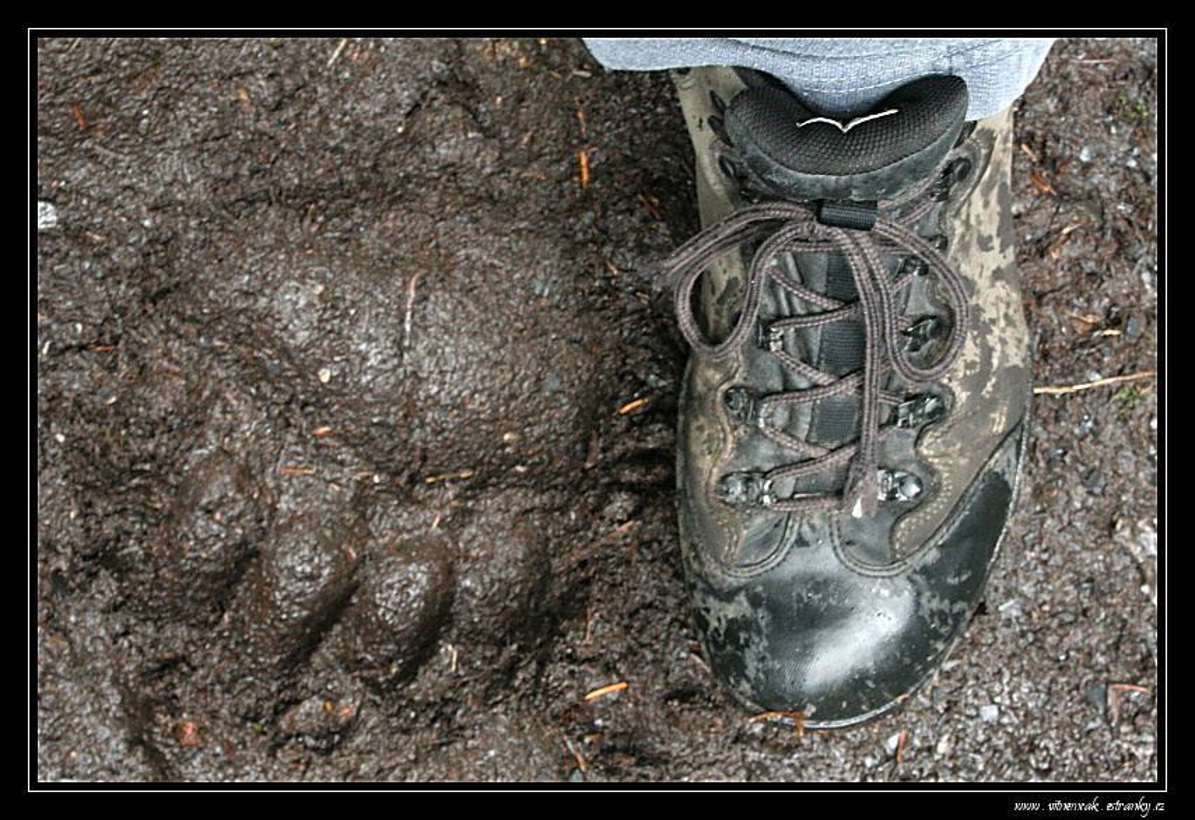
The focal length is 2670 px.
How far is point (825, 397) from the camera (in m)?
0.81
